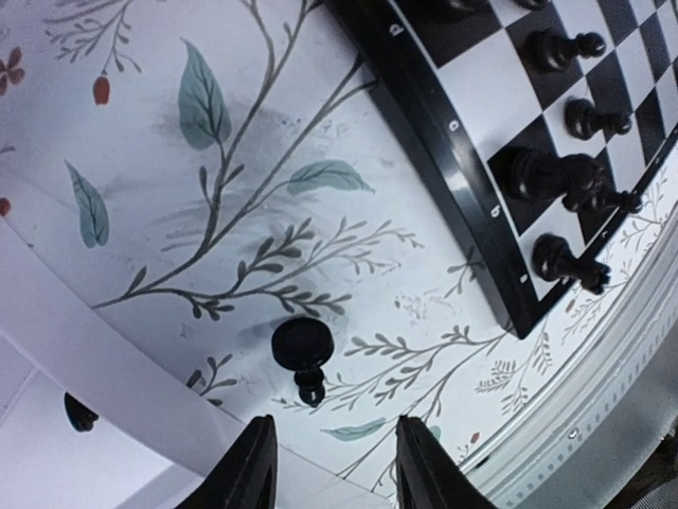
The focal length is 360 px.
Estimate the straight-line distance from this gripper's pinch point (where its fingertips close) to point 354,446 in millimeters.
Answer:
62

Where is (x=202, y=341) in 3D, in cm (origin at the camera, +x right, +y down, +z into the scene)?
(-4.4, 3.0, 11.0)

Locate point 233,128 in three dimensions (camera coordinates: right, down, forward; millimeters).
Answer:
(-29, -34, 95)

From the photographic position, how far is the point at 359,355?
0.129m

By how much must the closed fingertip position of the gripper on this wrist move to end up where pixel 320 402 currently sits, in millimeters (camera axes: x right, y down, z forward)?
(-6, 4, 31)

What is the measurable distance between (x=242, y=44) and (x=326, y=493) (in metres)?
0.173

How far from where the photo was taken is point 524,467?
20.0 cm

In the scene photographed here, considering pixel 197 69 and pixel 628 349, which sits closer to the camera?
pixel 197 69

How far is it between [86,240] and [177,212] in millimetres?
31

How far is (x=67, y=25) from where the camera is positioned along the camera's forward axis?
0.231ft

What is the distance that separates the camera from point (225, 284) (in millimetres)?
107

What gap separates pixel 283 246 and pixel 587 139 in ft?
0.381

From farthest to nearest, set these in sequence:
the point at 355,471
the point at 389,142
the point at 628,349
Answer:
1. the point at 628,349
2. the point at 355,471
3. the point at 389,142

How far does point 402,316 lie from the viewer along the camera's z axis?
0.424 feet

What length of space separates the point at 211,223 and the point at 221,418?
0.069 metres

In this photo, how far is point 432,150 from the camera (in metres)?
0.097

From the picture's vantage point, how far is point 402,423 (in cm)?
9.0

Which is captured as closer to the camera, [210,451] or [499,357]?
[210,451]

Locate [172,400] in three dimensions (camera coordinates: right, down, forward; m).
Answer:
(-0.052, 0.048, 0.100)

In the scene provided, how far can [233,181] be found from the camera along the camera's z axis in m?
0.099

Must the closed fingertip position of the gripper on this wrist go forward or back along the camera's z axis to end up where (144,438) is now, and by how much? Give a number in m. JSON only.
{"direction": "back", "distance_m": 0.017}

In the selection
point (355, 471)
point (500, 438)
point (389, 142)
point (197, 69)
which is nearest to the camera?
point (197, 69)

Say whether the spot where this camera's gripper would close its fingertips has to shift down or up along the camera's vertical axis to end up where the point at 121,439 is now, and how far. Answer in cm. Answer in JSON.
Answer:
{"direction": "down", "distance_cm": 2.2}

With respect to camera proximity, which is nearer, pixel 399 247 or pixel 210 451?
pixel 210 451

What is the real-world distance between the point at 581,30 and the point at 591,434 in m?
0.300

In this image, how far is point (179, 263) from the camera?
0.101 metres

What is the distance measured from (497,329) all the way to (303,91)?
4.92 inches
